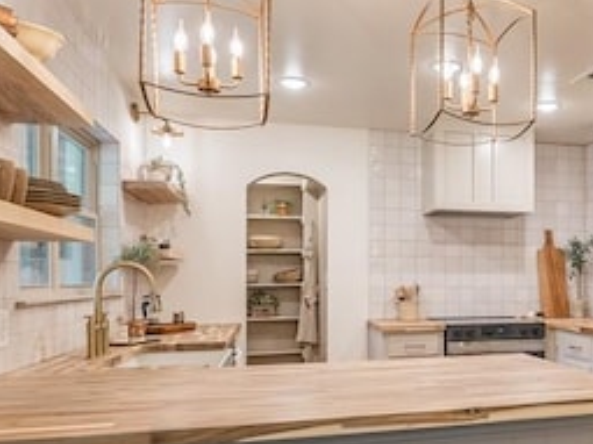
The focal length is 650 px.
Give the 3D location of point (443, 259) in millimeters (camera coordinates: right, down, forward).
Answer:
(1219, 308, 5209)

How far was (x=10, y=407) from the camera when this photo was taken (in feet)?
5.79

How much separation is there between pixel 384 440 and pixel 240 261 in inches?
141

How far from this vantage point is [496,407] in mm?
1489

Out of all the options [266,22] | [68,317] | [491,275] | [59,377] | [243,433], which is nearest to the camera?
[243,433]

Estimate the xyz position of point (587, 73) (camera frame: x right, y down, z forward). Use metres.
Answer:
(1.67, -0.86, 3.50)

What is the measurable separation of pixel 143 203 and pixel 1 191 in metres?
3.16

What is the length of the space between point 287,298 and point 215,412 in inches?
203

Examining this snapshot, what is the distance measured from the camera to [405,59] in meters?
3.59

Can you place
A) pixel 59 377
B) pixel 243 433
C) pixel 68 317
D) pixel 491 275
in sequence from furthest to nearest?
1. pixel 491 275
2. pixel 68 317
3. pixel 59 377
4. pixel 243 433

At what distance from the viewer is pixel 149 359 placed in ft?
12.0

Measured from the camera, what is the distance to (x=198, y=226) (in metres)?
5.26

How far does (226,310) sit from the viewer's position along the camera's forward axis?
17.3ft

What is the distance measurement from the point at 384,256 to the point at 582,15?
2.76 metres

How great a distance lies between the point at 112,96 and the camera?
13.4ft

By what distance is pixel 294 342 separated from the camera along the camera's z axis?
21.7ft

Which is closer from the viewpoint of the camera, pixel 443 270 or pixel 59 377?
pixel 59 377

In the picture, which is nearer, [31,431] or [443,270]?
[31,431]

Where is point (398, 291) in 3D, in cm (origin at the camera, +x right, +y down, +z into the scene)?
(83, 56, 511)

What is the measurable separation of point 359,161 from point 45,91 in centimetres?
339

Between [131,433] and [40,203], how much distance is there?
92cm

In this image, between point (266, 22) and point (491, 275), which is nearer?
point (266, 22)

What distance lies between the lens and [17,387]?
2126 millimetres
